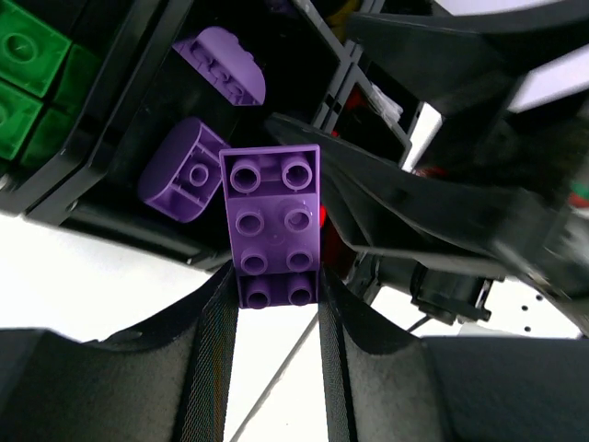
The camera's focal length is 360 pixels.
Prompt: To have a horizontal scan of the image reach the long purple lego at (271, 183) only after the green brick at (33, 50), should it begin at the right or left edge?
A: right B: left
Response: B: left

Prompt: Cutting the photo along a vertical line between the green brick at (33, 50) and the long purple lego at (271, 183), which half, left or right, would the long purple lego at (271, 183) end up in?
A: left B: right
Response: B: right

